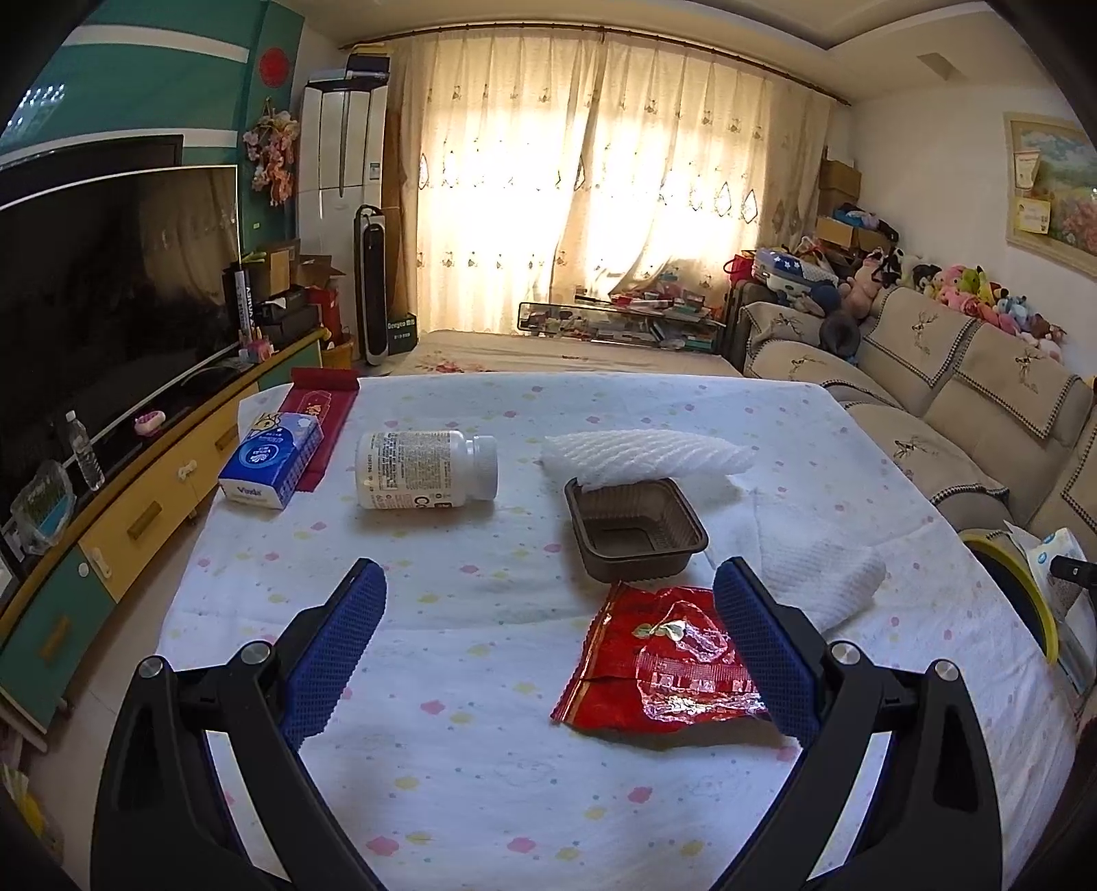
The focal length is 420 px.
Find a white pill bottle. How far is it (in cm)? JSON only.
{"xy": [426, 470], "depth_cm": 23.1}
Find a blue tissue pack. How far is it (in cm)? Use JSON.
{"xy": [271, 460], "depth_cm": 23.7}
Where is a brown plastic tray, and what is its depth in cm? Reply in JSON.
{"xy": [635, 528], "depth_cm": 25.3}
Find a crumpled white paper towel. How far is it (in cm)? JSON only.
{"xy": [823, 569], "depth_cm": 19.3}
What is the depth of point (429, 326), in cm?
274.0
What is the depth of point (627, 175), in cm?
222.8
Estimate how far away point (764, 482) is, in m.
0.306
